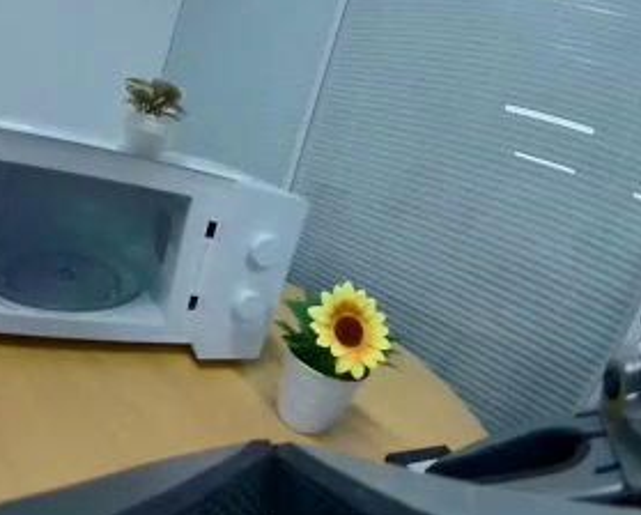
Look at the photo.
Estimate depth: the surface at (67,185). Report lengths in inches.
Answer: 20 in
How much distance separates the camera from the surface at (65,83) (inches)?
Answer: 56 in
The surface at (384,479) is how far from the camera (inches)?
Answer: 3 in
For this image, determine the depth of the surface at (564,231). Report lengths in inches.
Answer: 31 in
